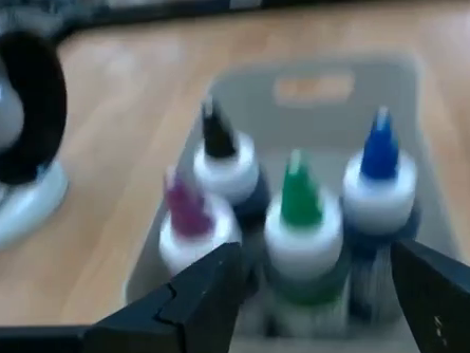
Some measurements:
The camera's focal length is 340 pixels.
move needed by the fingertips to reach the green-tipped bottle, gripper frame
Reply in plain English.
3 millimeters to the left, 8 millimeters up and 14 millimeters forward, relative to the hand.
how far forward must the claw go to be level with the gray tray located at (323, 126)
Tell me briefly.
Roughly 181 millimeters ahead of the tips.
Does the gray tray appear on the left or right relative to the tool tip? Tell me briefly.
Looks like right.
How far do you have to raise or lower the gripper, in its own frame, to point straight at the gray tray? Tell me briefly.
Looks like 8 millimeters up.
